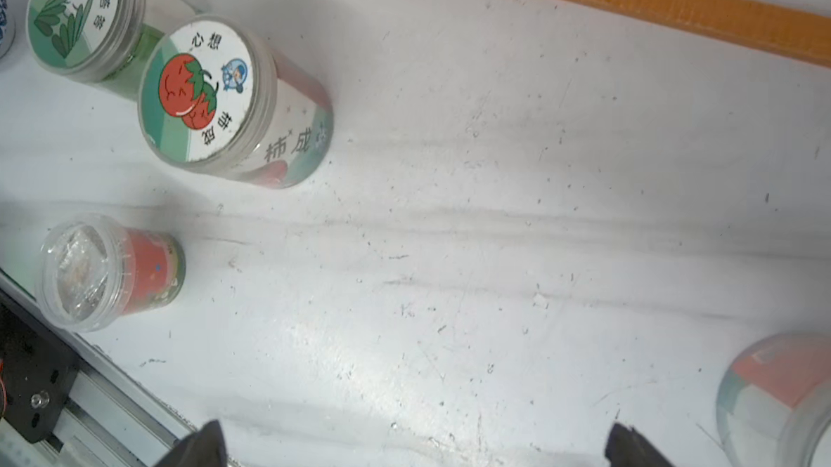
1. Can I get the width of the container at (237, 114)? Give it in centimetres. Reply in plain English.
The container at (237, 114) is approximately 7.3 centimeters in width.
